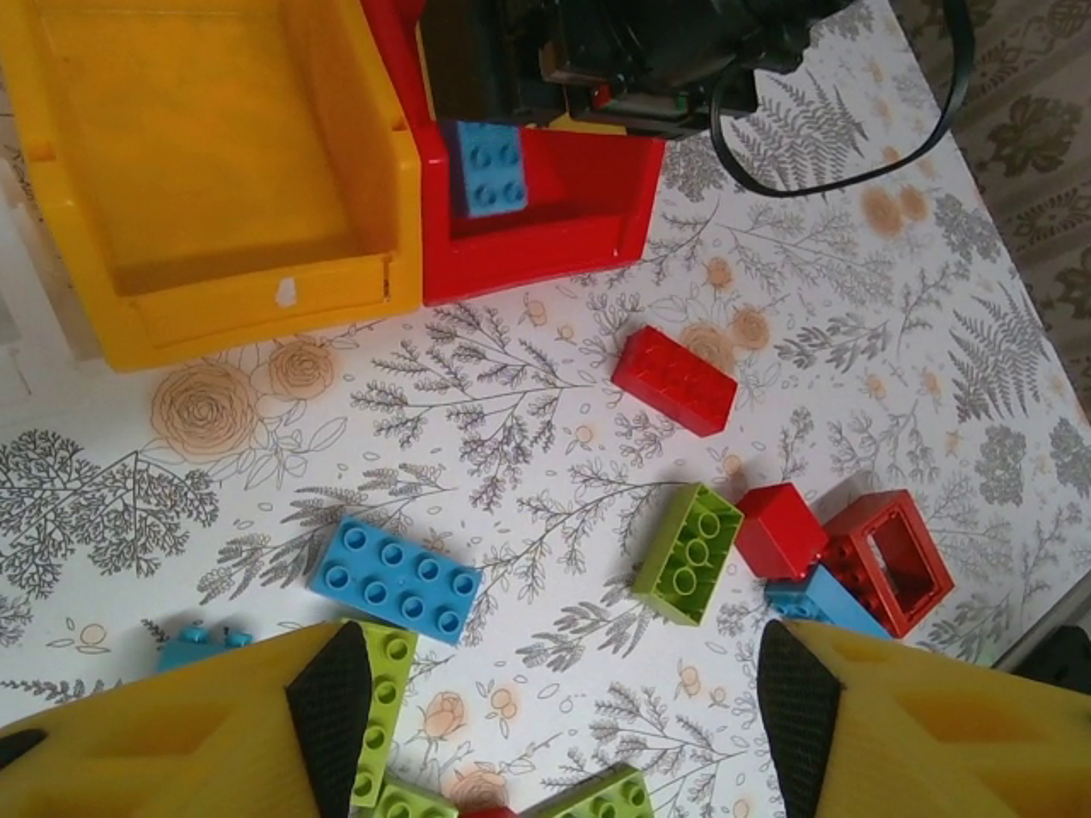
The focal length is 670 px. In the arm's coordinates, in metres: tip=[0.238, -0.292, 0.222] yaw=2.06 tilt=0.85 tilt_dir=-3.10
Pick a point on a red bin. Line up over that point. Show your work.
Red bin: at (546, 237)
Where the gripper would land: (345, 627)
Error right in the image ≈ 0.070 m
Error up in the image ≈ 0.170 m
Image right, in the arm's axes = (cos(yaw), sin(yaw)) = (cos(2.06), sin(2.06)) = (-0.470, 0.883)
Image up, in the arm's axes = (-sin(yaw), cos(yaw)) = (-0.883, -0.470)
Move = error right · image right + error up · image up = 0.070 · (-0.470, 0.883) + 0.170 · (-0.883, -0.470) = (-0.183, -0.018) m
Goal = tip + move = (0.238, -0.292) + (-0.183, -0.018) = (0.055, -0.310) m
Distance to move = √((-0.183)² + (-0.018)²) = 0.184 m
Lined up before moving (within 0.02 m)? 0.184 ≥ 0.02, so no
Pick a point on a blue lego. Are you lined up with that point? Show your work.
Blue lego: at (394, 578)
Where the gripper would land: (345, 627)
Error right in the image ≈ 0.015 m
Error up in the image ≈ 0.019 m
Image right, in the arm's axes = (cos(yaw), sin(yaw)) = (cos(2.06), sin(2.06)) = (-0.470, 0.883)
Image up, in the arm's axes = (-sin(yaw), cos(yaw)) = (-0.883, -0.470)
Move = error right · image right + error up · image up = 0.015 · (-0.470, 0.883) + 0.019 · (-0.883, -0.470) = (-0.024, 0.004) m
Goal = tip + move = (0.238, -0.292) + (-0.024, 0.004) = (0.214, -0.288) m
Distance to move = √((-0.024)² + 0.004²) = 0.024 m
Lined up (within 0.02 m)? 0.024 ≥ 0.02, so no
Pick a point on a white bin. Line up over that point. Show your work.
White bin: at (12, 326)
Where the gripper would land: (345, 627)
Error right in the image ≈ -0.119 m
Error up in the image ≈ 0.096 m
Image right, in the arm's axes = (cos(yaw), sin(yaw)) = (cos(2.06), sin(2.06)) = (-0.470, 0.883)
Image up, in the arm's axes = (-sin(yaw), cos(yaw)) = (-0.883, -0.470)
Move = error right · image right + error up · image up = -0.119 · (-0.470, 0.883) + 0.096 · (-0.883, -0.470) = (-0.029, -0.150) m
Goal = tip + move = (0.238, -0.292) + (-0.029, -0.150) = (0.209, -0.442) m
Distance to move = √((-0.029)² + (-0.150)²) = 0.153 m
Lined up before moving (within 0.02 m)? 0.153 ≥ 0.02, so no
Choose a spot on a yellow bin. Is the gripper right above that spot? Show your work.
Yellow bin: at (258, 290)
Where the gripper would land: (345, 627)
Error right in the image ≈ -0.047 m
Error up in the image ≈ 0.122 m
Image right, in the arm's axes = (cos(yaw), sin(yaw)) = (cos(2.06), sin(2.06)) = (-0.470, 0.883)
Image up, in the arm's axes = (-sin(yaw), cos(yaw)) = (-0.883, -0.470)
Move = error right · image right + error up · image up = -0.047 · (-0.470, 0.883) + 0.122 · (-0.883, -0.470) = (-0.086, -0.099) m
Goal = tip + move = (0.238, -0.292) + (-0.086, -0.099) = (0.152, -0.391) m
Distance to move = √((-0.086)² + (-0.099)²) = 0.131 m
Lined up (within 0.02 m)? 0.131 ≥ 0.02, so no
